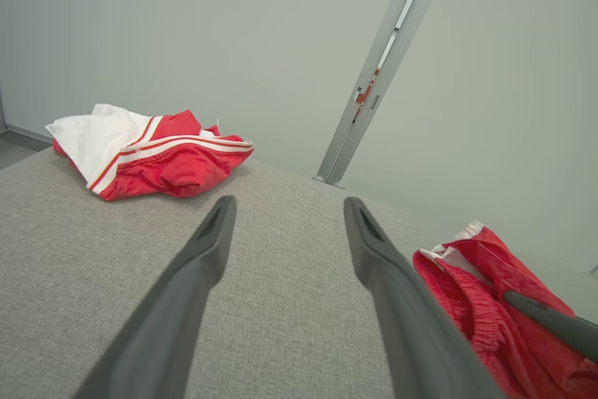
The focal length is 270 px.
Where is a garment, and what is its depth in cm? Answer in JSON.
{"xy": [137, 154], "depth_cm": 28.1}
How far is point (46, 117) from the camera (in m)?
0.787
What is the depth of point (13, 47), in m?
0.696
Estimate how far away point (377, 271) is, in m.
0.078
